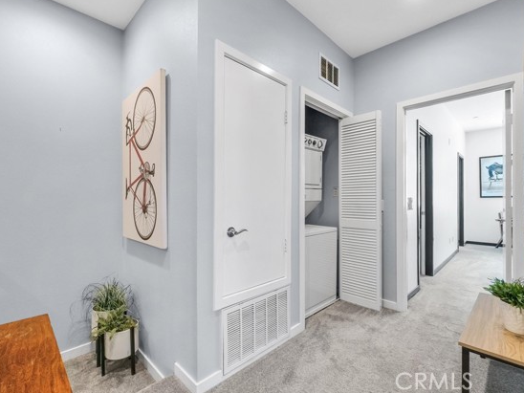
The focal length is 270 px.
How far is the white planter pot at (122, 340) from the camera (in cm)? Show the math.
Endpoints: (137, 324), (106, 359)
Actual size ≈ 34.2 cm
Size in the image = √((137 − 106)² + (359 − 324)²) = 47 px
Distance = focal length × actual size ÷ size in the image = 270 × 34.2 ÷ 47 = 196.5 cm
